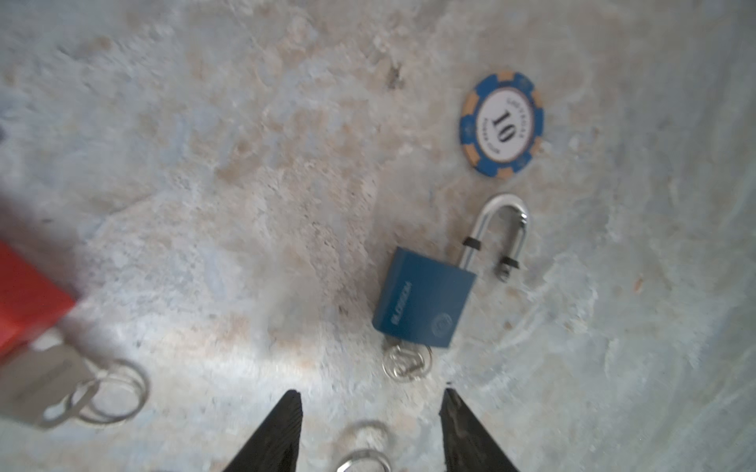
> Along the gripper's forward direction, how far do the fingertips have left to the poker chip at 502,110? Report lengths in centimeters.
6.6
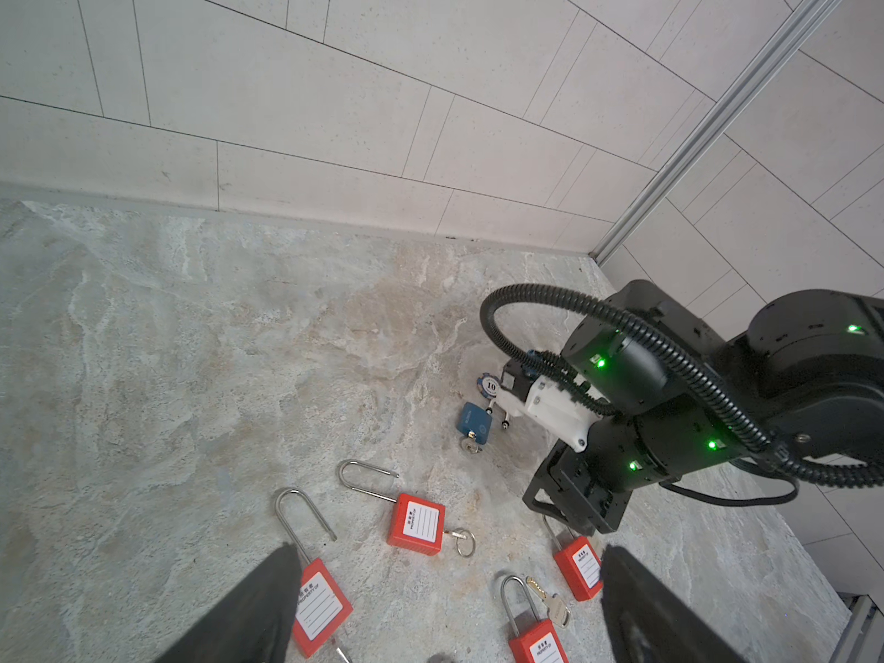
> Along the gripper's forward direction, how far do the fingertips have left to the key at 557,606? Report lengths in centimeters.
15.8
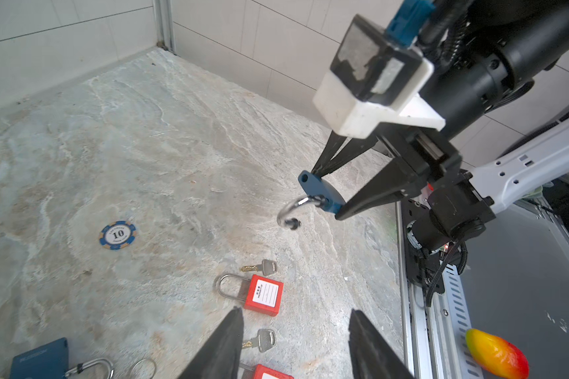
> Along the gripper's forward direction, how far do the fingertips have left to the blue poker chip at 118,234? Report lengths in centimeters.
18.7
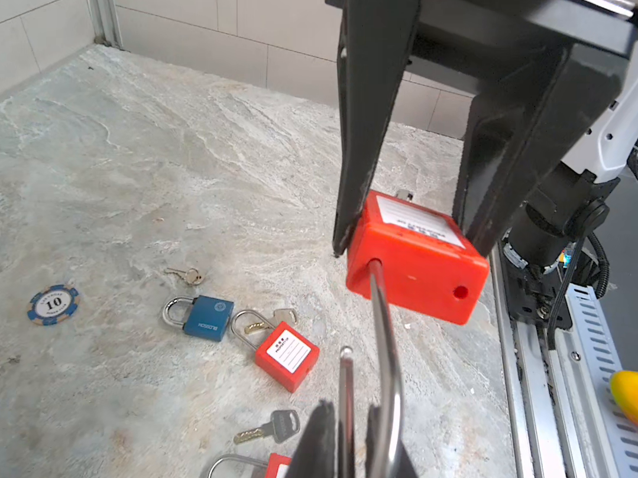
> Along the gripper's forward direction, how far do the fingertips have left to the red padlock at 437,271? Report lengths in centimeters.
3.0
